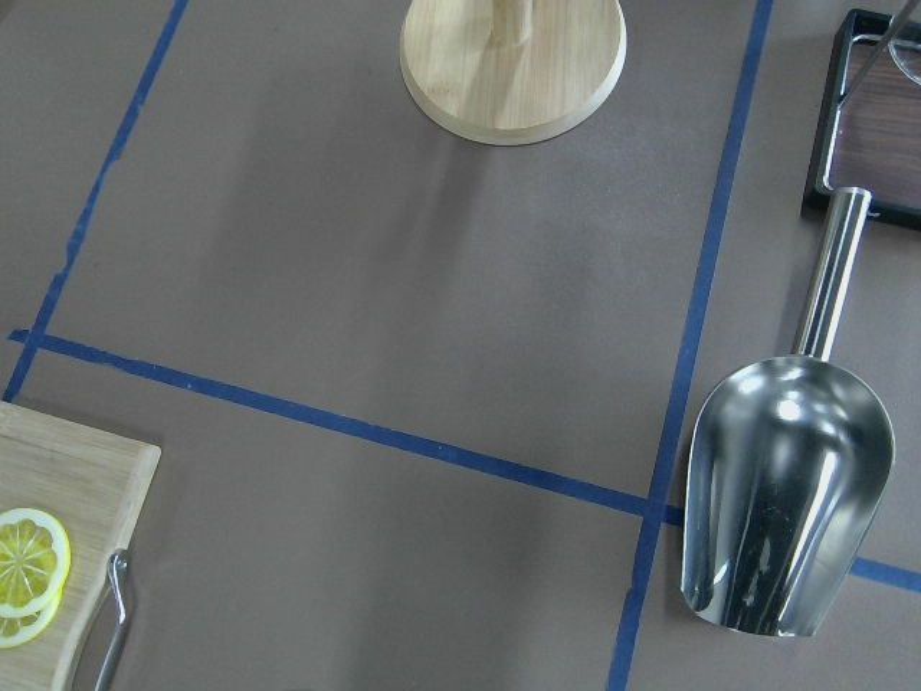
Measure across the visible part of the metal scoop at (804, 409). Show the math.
True size ≈ 19.3 cm
Endpoints: (732, 629), (848, 279)
Size in pixels = √((848 − 732)² + (629 − 279)²) = 369 px
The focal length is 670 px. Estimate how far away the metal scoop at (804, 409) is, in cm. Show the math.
Depth = focal length × true size ÷ size in pixels = 670 × 19.3 ÷ 369 = 35.0 cm
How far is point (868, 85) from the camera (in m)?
0.417
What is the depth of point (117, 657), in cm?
37.7
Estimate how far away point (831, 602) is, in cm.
33.8
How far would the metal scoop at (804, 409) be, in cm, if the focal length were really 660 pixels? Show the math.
Depth = focal length × true size ÷ size in pixels = 660 × 19.3 ÷ 369 = 34.5 cm
